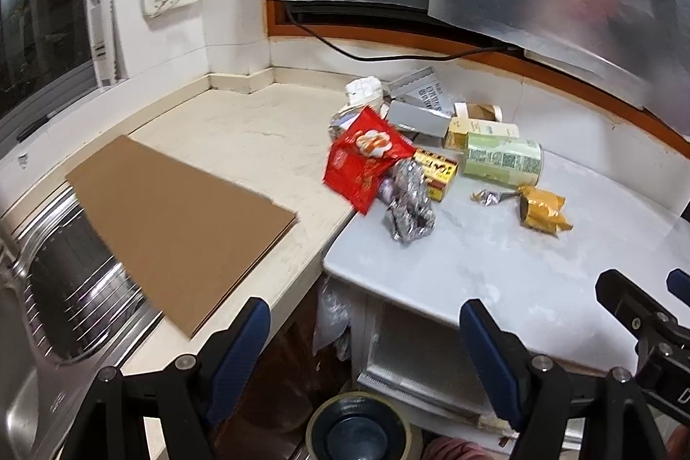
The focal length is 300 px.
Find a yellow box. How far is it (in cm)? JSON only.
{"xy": [441, 168], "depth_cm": 37.2}
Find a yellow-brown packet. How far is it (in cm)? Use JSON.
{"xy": [539, 205], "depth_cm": 32.5}
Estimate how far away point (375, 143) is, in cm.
33.3
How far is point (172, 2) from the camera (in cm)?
46.3
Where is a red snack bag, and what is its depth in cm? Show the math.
Position in the image: (367, 150)
Opposite edges: (337, 192), (392, 126)
Apparent size = √((392 - 337)² + (192 - 126)²) = 86 px
Real size ≈ 10.3 cm
Depth = focal length × real size / apparent size = 300 × 10.3 / 86 = 35.9 cm
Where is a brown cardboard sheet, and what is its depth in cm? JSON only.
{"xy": [188, 232], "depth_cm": 29.4}
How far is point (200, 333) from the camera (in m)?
0.217
